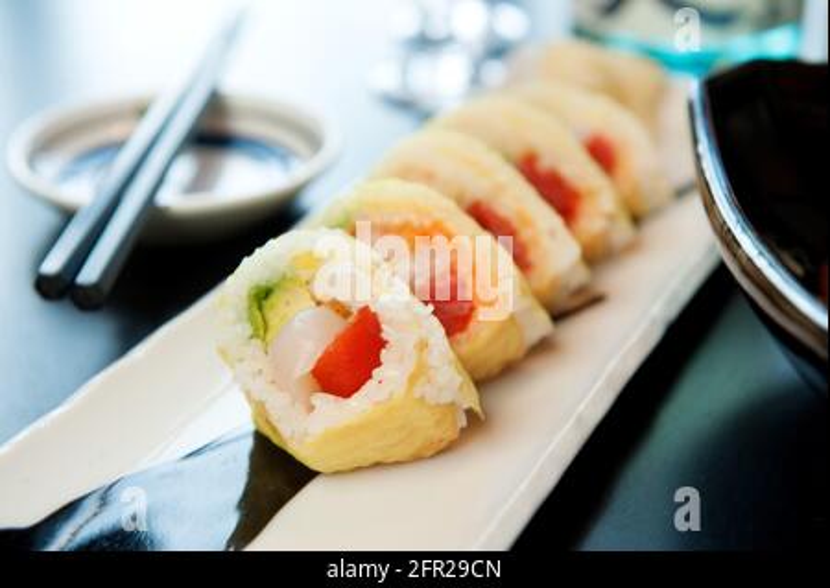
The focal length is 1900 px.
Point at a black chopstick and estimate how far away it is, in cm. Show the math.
Pixel: (148, 179)
Edge pixels: (78, 305), (240, 13)
Apparent size = √((240 − 78)² + (305 − 13)²) = 334 px
Physical size ≈ 8.9 cm
Distance = focal length × physical size ÷ apparent size = 1900 × 8.9 ÷ 334 = 50.6 cm
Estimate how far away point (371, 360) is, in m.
0.434
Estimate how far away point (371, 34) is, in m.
0.724
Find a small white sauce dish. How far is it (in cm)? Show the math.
Pixel: (200, 176)
Edge pixels: (8, 161), (332, 161)
Apparent size = 332 − 8 = 324 px
Physical size ≈ 9.7 cm
Distance = focal length × physical size ÷ apparent size = 1900 × 9.7 ÷ 324 = 56.9 cm
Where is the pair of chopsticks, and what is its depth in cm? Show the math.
Pixel: (131, 185)
Edge pixels: (61, 295), (238, 11)
Apparent size = √((238 − 61)² + (295 − 11)²) = 335 px
Physical size ≈ 8.9 cm
Distance = focal length × physical size ÷ apparent size = 1900 × 8.9 ÷ 335 = 50.5 cm
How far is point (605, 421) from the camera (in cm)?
47.1
